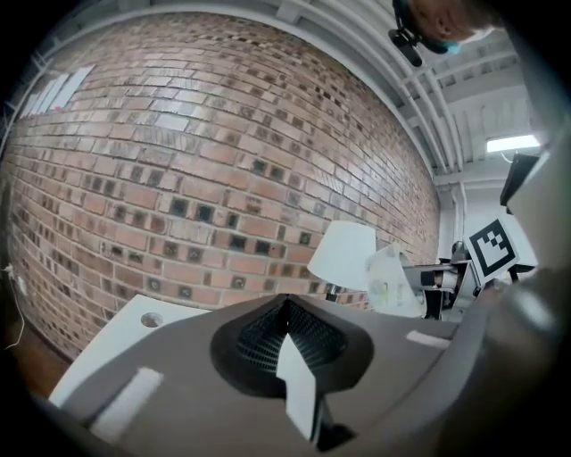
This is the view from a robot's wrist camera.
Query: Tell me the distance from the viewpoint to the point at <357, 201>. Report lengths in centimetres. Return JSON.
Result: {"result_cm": 56.8}
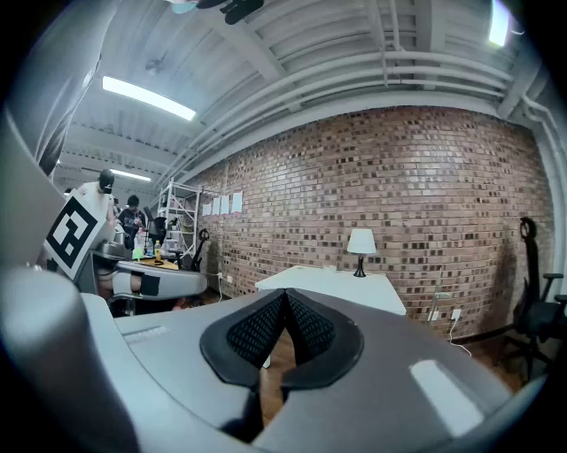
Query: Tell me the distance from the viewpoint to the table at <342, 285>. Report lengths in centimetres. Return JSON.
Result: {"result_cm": 75.0}
